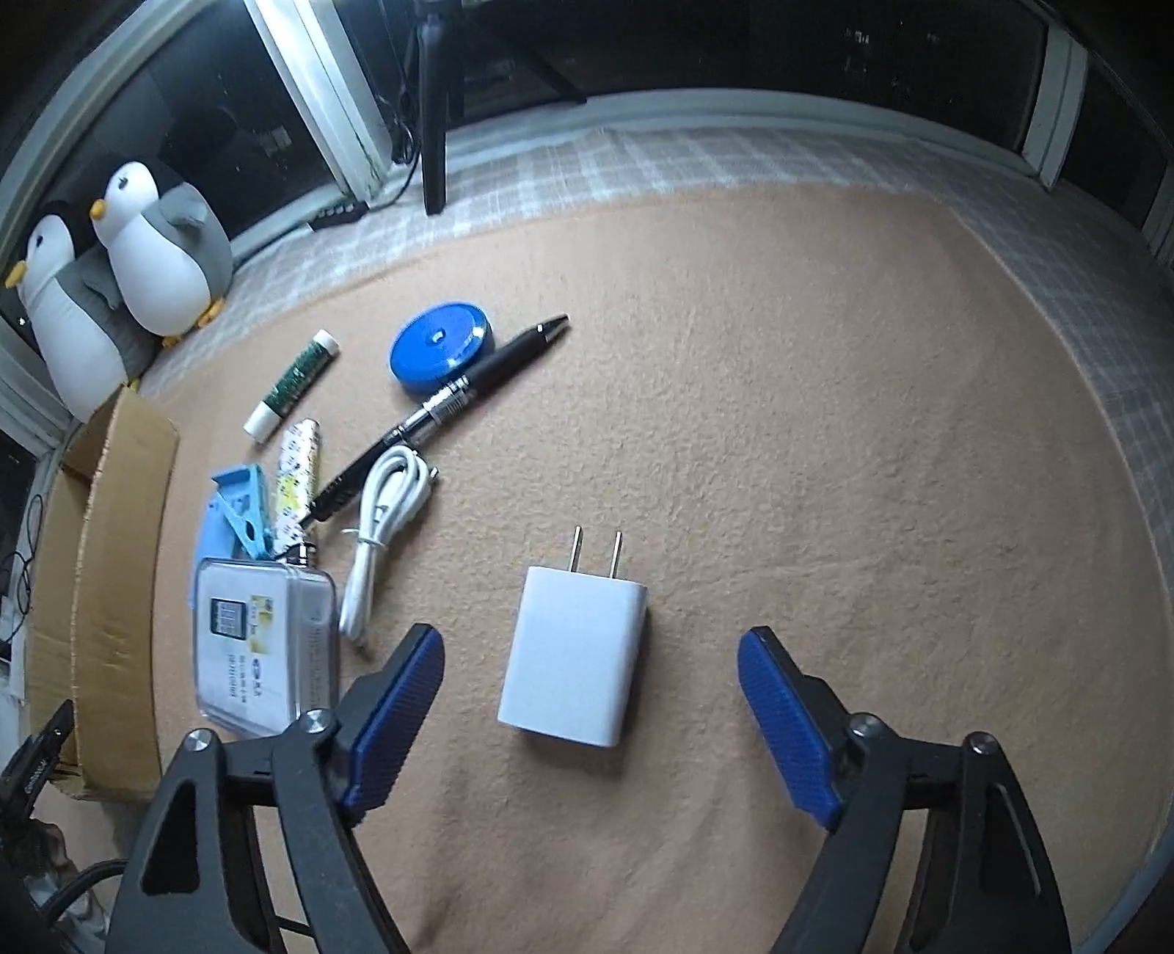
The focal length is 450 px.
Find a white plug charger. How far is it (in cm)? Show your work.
Location: (576, 653)
Edges: (517, 620), (641, 647)
Size in pixels = √((641 − 517)² + (647 − 620)²) = 127 px
Physical size ≈ 3.5 cm
Depth = focal length × physical size ÷ size in pixels = 450 × 3.5 ÷ 127 = 12.4 cm
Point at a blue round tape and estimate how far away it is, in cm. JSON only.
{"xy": [440, 348], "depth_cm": 18.5}
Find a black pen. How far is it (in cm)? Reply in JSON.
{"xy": [455, 396], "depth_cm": 17.6}
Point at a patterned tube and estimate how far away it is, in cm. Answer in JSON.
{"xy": [297, 470], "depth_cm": 17.7}
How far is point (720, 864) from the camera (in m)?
0.11
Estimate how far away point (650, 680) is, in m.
0.13
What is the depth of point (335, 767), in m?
0.06
